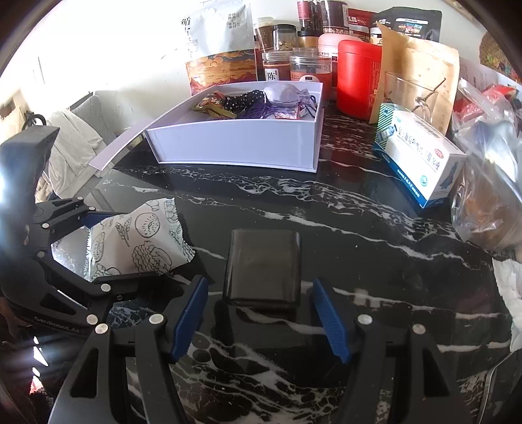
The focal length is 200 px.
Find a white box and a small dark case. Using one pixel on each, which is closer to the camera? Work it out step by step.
White box: at (424, 159), depth ≈ 14.2 cm
Small dark case: at (263, 267), depth ≈ 10.9 cm
Comparison: 10.9 < 14.2
Closer: small dark case
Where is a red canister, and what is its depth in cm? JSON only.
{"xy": [356, 92], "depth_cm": 26.3}
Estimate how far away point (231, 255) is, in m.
0.115
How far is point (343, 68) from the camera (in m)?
0.251
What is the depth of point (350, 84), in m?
0.260
